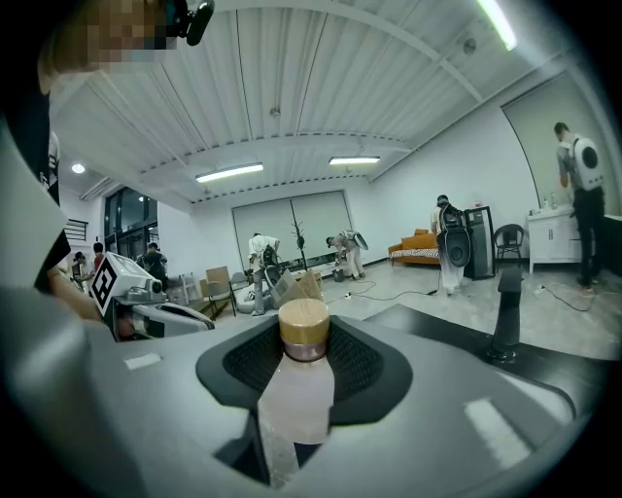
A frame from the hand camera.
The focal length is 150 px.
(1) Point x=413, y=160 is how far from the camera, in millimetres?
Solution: Its depth is about 2844 mm.
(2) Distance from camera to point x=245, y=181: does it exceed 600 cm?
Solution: No.
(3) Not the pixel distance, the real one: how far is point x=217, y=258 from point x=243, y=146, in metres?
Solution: ~2.947 m
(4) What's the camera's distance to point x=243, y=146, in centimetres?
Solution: Estimated at 192.7 cm.
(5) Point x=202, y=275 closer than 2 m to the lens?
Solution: No.
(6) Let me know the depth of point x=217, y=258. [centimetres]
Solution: That's 362.0 cm.
